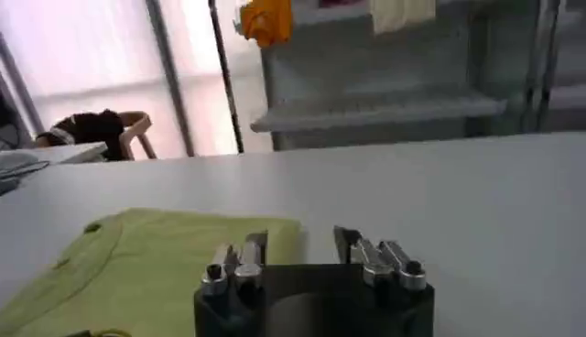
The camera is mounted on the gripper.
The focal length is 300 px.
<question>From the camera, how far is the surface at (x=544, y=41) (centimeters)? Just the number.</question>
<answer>83.4</answer>
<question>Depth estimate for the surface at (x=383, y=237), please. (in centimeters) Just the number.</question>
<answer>32.0</answer>
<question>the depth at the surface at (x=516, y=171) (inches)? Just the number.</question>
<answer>16.4</answer>
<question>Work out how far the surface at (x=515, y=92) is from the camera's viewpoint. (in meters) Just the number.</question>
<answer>0.993</answer>
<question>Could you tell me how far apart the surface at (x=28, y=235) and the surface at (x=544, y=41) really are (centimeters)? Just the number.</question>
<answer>123.5</answer>
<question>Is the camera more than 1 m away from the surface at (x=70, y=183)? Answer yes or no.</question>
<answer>no</answer>
